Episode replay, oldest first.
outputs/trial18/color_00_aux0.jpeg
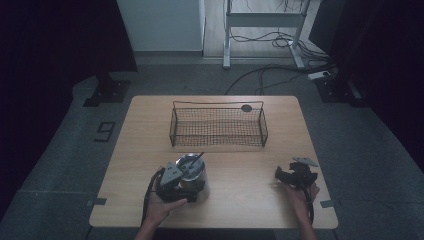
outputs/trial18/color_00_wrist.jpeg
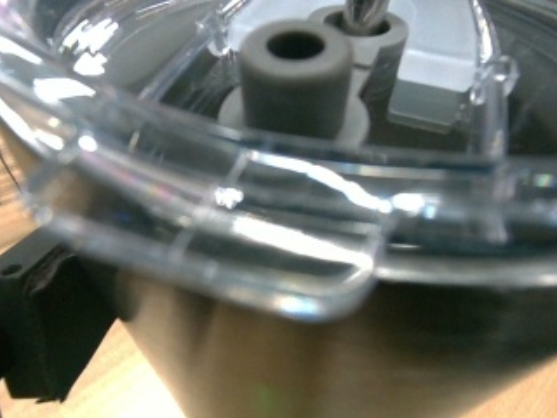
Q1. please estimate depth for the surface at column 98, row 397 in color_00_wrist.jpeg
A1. ~6.8 in

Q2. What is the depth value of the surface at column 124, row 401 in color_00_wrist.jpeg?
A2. ~6.8 in

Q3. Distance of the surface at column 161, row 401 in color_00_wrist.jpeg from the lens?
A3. ~6.8 in

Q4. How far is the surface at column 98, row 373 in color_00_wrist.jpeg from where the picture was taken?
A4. ~7.1 in

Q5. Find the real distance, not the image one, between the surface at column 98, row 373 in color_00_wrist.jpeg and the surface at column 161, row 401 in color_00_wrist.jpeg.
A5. ~1.3 in

